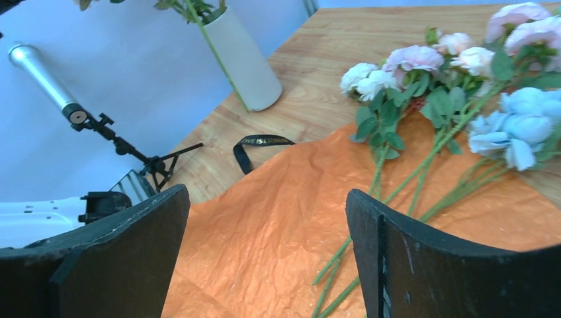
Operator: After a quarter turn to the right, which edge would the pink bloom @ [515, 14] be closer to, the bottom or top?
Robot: Bottom.
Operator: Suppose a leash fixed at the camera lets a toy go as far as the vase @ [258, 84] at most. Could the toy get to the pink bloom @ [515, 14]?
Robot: Yes.
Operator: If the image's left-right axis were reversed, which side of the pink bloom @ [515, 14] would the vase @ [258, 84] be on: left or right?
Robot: Right.
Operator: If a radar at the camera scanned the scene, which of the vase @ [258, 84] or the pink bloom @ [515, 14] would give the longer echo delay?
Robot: The vase.
